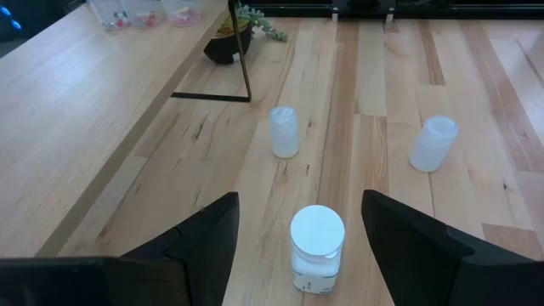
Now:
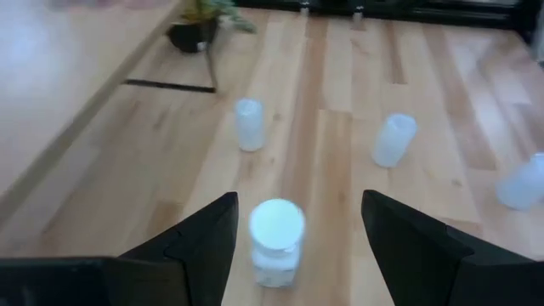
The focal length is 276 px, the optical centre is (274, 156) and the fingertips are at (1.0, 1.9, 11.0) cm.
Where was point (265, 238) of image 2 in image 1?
[304, 244]
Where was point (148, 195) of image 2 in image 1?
[190, 203]
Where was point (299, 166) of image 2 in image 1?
[335, 172]
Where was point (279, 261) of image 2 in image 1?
[319, 267]
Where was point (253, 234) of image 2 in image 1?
[293, 239]
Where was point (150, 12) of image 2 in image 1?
[191, 30]
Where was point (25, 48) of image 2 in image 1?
[82, 72]
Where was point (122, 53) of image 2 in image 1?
[168, 71]
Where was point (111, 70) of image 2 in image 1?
[158, 87]
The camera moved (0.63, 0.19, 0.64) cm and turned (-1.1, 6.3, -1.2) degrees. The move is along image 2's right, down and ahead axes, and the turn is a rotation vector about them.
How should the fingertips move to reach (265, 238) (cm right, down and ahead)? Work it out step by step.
Same point in image 1: (304, 244)
Lens distortion: small
With the camera's turn undone = (304, 244) rotated by (1.1, -6.3, 1.2) degrees = (272, 238)
Disparity in x = 272 − 265 = 7 px, too small to triangulate
Depth ≈ 19.0 cm
Right of the camera = (x − centre x) × depth / focal length = (265 − 274) × 19.0 / 276 = -0.6 cm
Down from the camera = (y − centre y) × depth / focal length = (238 − 156) × 19.0 / 276 = 5.6 cm
Offset = (right, down, depth) − fingertips = (-0.6, 5.6, 19.0) − (1.0, 1.9, 11.0) = (-1.6, 3.7, 8.0) cm
If I closed now, would that point be between the fingertips? no
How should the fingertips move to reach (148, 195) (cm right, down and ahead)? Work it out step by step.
Same point in image 1: (190, 203)
Lens distortion: small
With the camera's turn undone = (190, 203) rotated by (1.1, -6.3, 1.2) degrees = (155, 197)
Disparity in x = 155 − 148 = 7 px, too small to triangulate
Depth ≈ 30.6 cm
Right of the camera ≈ -14.1 cm
Down from the camera ≈ 4.4 cm
Offset = (right, down, depth) − fingertips = (-14.1, 4.4, 30.6) − (1.0, 1.9, 11.0) = (-15.1, 2.5, 19.6) cm
If I closed now, would that point be between the fingertips? no
